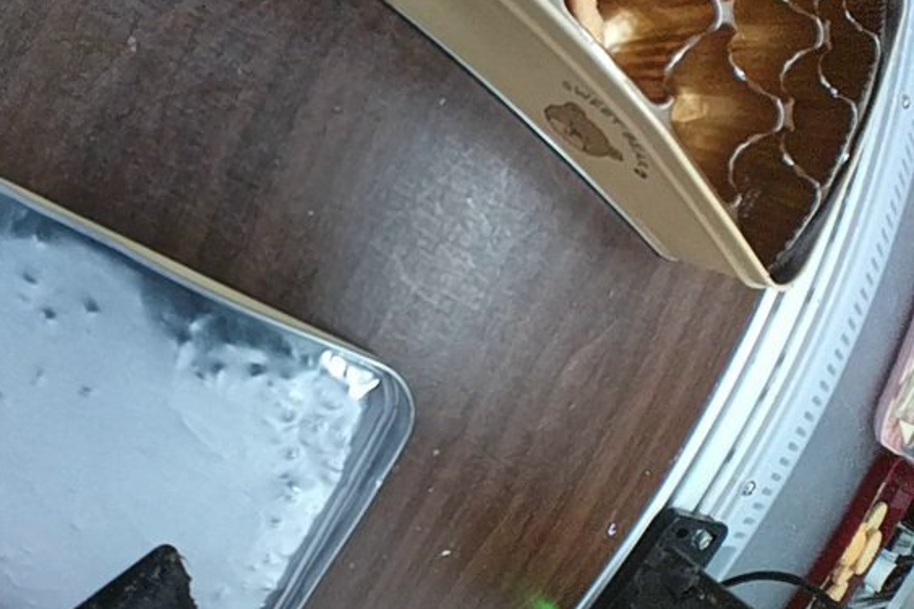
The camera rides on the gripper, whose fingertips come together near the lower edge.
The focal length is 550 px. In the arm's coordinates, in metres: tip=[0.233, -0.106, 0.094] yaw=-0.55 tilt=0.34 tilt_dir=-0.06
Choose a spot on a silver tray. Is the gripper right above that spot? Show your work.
Silver tray: at (72, 434)
Where the gripper would land: (334, 401)
Error right in the picture ≈ -0.089 m
Error up in the picture ≈ -0.004 m
Picture right, in the arm's axes = (cos(yaw), sin(yaw)) = (cos(-0.55), sin(-0.55)) = (0.853, -0.523)
Picture up, in the arm's axes = (-sin(yaw), cos(yaw)) = (0.523, 0.853)
Move = error right × picture right + error up × picture up = -0.089 × (0.853, -0.523) + (-0.004) × (0.523, 0.853) = (-0.078, 0.043) m
Goal = tip + move = (0.233, -0.106) + (-0.078, 0.043) = (0.155, -0.063) m
Length of the move = √((-0.078)² + 0.043²) = 0.089 m
Lined up (within 0.02 m)? 0.089 ≥ 0.02, so no
